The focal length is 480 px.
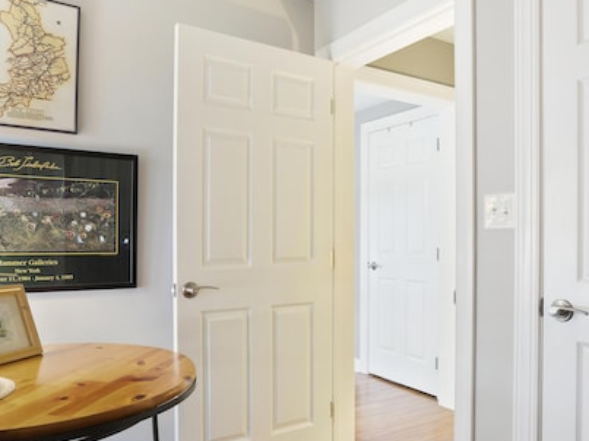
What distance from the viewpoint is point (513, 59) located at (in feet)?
5.55

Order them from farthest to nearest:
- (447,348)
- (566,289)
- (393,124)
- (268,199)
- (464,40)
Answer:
(393,124) > (447,348) > (268,199) > (464,40) > (566,289)

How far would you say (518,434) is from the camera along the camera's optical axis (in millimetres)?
1589

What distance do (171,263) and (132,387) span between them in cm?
112

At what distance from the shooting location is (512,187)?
168 centimetres

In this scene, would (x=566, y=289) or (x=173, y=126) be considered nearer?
(x=566, y=289)

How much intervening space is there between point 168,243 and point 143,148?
0.46m

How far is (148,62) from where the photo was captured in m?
2.26

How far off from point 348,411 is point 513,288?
1.27m

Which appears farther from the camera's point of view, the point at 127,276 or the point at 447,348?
the point at 447,348

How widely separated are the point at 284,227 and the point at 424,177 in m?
1.84

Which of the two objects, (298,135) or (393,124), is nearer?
(298,135)

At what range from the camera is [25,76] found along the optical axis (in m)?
1.98

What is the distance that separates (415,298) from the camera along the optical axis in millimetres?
3818

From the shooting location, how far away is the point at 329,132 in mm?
2513

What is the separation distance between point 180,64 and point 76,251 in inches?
36.4

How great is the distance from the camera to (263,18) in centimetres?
260

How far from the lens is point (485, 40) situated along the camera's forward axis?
5.86 ft

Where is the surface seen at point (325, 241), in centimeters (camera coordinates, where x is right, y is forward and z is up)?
(16, 246, -11)

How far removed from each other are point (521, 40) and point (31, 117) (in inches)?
74.4

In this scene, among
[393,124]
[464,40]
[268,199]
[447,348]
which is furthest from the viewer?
[393,124]

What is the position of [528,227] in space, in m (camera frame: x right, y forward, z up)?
(0.79, 1.61, -0.02)

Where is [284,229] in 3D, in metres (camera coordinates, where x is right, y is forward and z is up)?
(-0.05, 2.33, -0.05)
